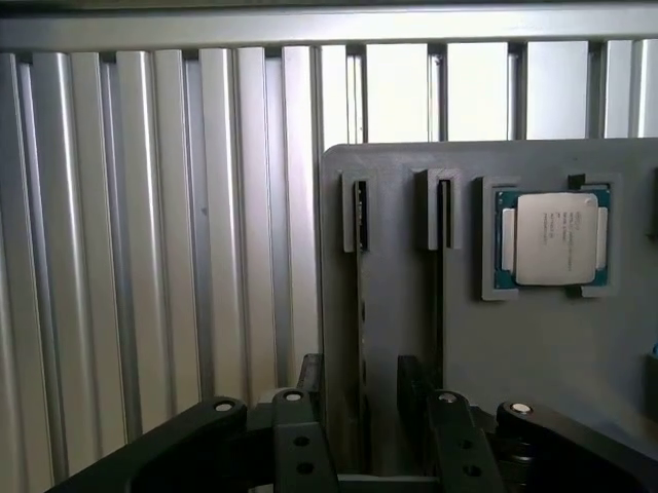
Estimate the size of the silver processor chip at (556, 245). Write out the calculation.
Actual size ≈ 4.2 cm
Edge pixels: (556, 193), (556, 285)
Size in pixels = 285 - 193 = 92 px
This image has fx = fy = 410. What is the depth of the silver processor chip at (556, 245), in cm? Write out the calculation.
Distance = focal length * actual size / size in pixels = 410 * 4.2 / 92 = 18.7 cm
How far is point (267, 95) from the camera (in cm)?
20.0
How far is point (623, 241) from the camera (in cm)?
19.7
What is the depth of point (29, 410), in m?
0.21
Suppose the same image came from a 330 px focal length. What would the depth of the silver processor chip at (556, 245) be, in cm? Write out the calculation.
Distance = focal length * actual size / size in pixels = 330 * 4.2 / 92 = 15.1 cm
